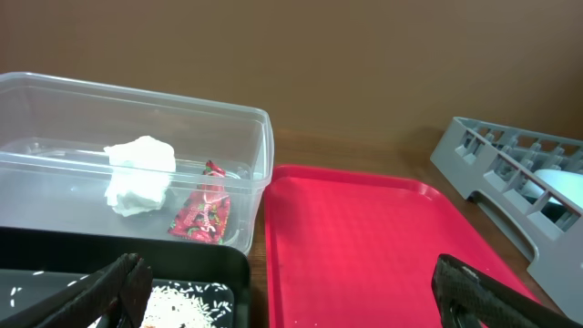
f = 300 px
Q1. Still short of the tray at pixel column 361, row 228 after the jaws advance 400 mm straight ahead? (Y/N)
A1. N.

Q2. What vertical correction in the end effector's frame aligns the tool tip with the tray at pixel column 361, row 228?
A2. 176 mm down.

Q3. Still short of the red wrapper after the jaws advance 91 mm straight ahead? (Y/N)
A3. Y.

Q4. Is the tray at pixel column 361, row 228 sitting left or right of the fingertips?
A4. right

